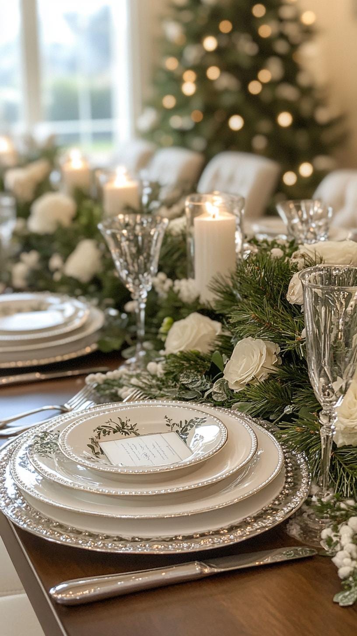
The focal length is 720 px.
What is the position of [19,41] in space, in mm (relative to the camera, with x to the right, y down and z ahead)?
(-1201, -2087, 5402)

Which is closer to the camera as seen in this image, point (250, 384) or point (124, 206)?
point (250, 384)

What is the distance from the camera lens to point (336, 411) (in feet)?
2.20

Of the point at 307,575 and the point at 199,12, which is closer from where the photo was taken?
the point at 307,575

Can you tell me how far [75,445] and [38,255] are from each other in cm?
122

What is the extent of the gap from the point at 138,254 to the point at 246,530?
0.56 meters

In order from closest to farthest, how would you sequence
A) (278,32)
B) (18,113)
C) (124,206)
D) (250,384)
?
1. (250,384)
2. (124,206)
3. (278,32)
4. (18,113)

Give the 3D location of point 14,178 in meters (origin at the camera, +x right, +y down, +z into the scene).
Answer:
(-0.52, -0.44, 2.26)

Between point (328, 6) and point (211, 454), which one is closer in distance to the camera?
point (211, 454)

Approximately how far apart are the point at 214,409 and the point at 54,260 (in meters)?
0.98

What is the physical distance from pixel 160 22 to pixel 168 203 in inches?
173

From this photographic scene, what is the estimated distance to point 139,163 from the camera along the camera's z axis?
160 inches

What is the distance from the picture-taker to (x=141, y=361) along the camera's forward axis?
1.08 meters

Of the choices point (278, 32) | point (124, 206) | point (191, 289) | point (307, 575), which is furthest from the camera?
point (278, 32)

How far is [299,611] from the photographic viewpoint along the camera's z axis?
55cm

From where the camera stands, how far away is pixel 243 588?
579 millimetres

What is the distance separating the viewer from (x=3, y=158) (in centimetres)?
304

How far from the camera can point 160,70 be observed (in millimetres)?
4840

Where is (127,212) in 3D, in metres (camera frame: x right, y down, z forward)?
(-0.11, -0.23, 1.55)

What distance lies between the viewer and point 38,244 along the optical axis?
190 cm

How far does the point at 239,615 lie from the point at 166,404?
0.28 m

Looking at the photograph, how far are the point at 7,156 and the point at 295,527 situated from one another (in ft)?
8.94

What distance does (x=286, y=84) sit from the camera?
4555mm
